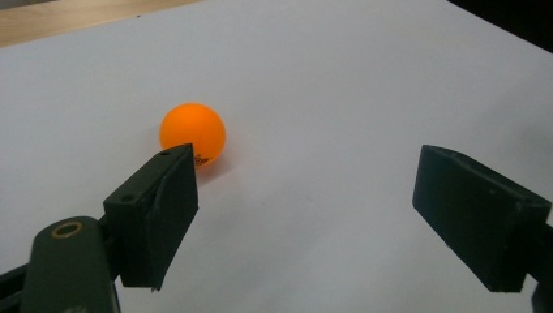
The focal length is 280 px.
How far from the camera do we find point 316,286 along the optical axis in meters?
0.156

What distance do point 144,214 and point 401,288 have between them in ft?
0.501

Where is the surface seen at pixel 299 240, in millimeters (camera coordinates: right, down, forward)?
(14, 50, 170)

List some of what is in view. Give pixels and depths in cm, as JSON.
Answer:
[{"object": "ball", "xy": [192, 133], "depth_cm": 16.4}]

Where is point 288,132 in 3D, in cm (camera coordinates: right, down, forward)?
(0.9, -1.9, 21.9)

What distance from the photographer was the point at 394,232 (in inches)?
7.16

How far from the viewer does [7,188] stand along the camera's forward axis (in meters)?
0.164

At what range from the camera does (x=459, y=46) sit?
0.335 m

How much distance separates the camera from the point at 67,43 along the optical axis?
0.244 m

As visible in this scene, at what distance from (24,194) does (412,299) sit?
231mm

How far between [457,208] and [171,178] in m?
0.082

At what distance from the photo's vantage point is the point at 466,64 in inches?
12.33

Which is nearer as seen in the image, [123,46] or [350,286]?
[350,286]

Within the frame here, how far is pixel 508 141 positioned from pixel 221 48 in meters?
0.274

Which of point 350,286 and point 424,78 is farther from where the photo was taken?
point 424,78

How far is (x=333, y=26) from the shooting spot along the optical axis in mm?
322

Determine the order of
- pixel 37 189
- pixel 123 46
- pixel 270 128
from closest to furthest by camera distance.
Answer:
pixel 37 189 < pixel 270 128 < pixel 123 46

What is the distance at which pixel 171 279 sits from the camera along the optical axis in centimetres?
14.8
